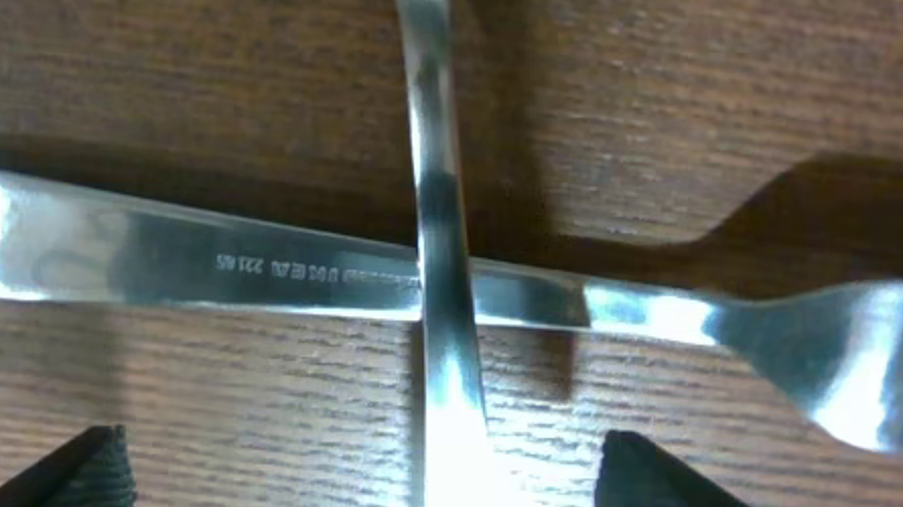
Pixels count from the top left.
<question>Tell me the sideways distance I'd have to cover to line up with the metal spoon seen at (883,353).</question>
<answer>Just about 7.1 cm to the right.</answer>
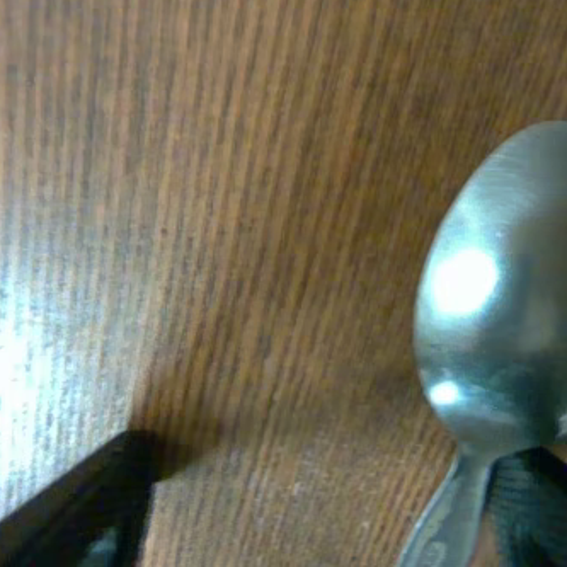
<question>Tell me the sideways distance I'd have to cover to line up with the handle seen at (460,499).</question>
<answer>Just about 2.5 cm to the right.</answer>
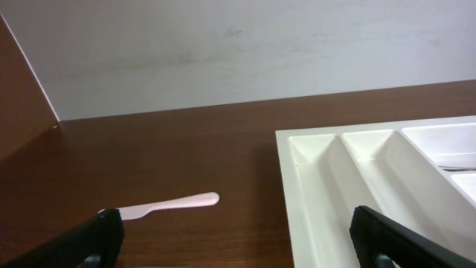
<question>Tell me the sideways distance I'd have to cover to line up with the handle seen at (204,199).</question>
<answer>Just about 4.8 cm to the left.</answer>
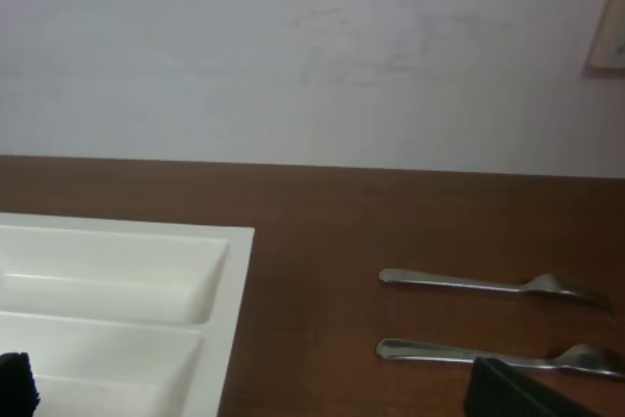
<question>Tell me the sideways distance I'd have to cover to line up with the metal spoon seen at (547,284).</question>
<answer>Just about 25.5 cm to the right.</answer>
